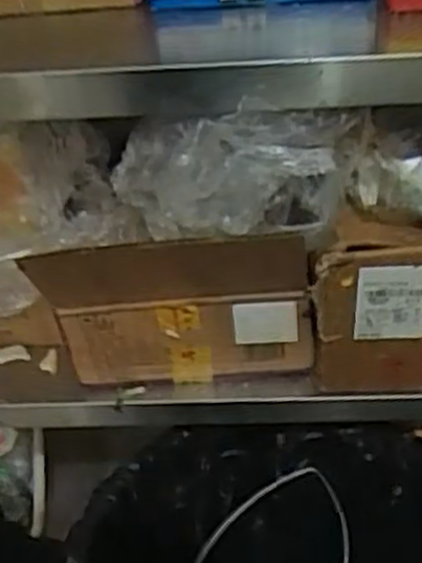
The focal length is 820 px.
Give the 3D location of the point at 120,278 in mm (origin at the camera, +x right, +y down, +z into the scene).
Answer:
(-96, 0, 896)

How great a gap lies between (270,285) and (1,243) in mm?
292

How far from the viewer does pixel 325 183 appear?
0.890m

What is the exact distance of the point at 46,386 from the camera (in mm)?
1054

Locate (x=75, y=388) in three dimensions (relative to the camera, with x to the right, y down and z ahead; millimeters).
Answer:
(-172, 138, 1046)

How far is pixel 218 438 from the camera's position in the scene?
1.129m

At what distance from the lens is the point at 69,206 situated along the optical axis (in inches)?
40.61

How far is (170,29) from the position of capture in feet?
2.789

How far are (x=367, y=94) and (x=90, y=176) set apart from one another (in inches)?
14.76

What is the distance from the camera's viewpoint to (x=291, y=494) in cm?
113.7

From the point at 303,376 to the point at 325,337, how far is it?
0.335ft

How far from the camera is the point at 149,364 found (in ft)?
3.363

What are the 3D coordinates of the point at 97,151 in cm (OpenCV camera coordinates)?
(-12.7, -14.3, 96.5)

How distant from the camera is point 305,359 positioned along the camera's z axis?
100.3cm

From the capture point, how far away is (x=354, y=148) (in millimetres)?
875

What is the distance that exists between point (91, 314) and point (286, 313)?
0.743 feet
